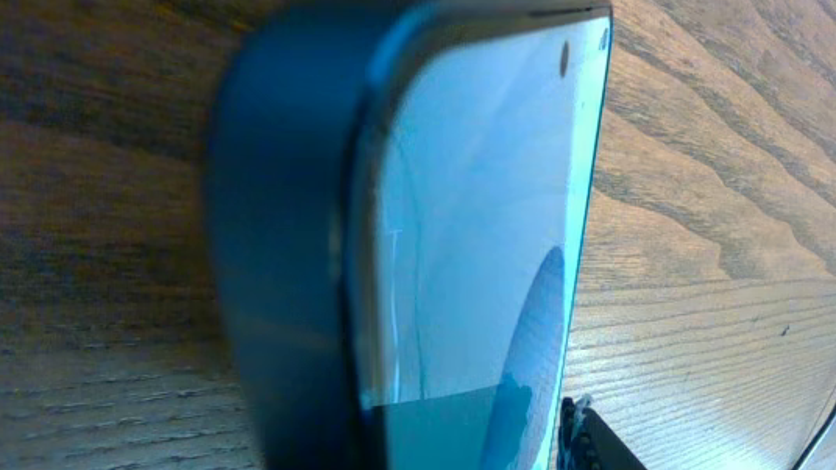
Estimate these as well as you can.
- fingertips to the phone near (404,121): 0.061 m
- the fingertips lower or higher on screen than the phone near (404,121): lower
